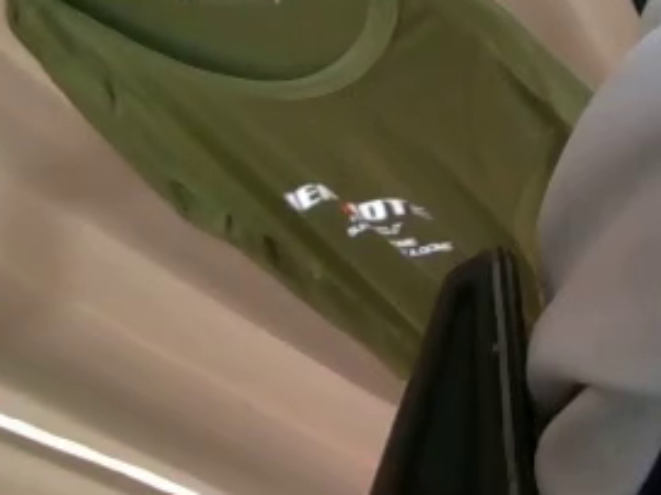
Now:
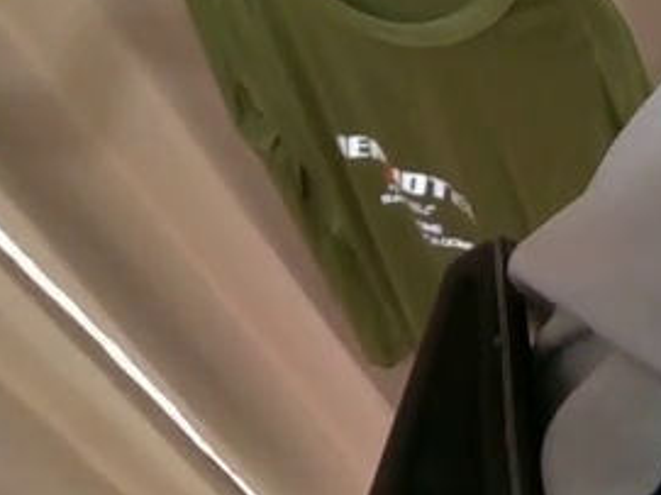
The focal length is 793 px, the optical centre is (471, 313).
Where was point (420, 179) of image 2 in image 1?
[377, 204]
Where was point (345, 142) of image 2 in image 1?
[293, 197]
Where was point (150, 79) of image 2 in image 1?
[82, 219]
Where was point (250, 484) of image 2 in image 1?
out of view
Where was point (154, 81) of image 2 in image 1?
[88, 219]
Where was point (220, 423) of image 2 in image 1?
out of view
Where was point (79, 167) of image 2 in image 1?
[51, 326]
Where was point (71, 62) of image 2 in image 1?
[4, 234]
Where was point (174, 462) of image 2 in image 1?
out of view
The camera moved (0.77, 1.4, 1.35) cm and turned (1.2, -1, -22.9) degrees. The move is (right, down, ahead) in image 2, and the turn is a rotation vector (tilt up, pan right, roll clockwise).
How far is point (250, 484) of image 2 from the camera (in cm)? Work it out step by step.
Same point in image 1: out of view, so can't triangulate
Depth ≈ 108.2 cm
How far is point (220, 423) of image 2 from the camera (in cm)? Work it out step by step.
Same point in image 1: out of view, so can't triangulate
Depth ≈ 100.0 cm
